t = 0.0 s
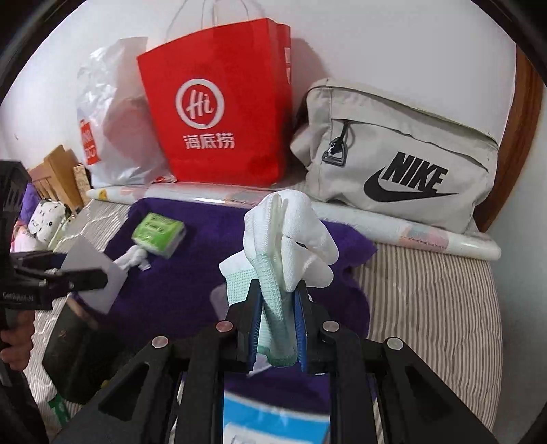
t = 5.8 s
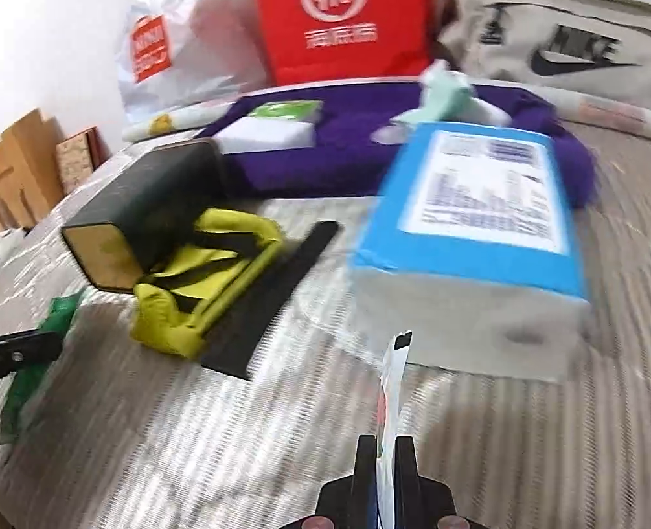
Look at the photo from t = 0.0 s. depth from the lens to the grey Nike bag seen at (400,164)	22.4cm
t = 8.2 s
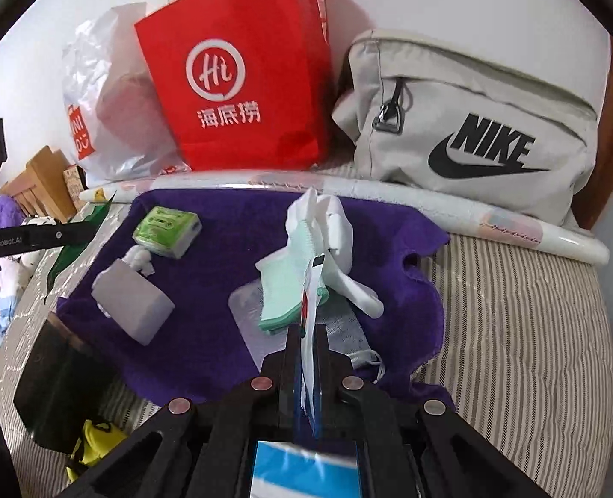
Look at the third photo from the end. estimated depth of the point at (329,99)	23.6cm
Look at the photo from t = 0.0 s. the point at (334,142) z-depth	25.6cm
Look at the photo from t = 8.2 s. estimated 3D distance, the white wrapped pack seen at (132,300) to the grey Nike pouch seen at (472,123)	35.5cm
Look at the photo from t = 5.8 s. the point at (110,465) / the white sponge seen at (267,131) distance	29.0cm
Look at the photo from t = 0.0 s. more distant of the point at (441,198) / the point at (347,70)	The point at (347,70)
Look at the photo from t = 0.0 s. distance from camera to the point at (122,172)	32.4cm
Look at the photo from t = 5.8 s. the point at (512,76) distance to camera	41.3cm
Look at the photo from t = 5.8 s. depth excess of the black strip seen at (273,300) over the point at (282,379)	4.4cm
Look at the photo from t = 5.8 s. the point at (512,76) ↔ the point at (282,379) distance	44.3cm
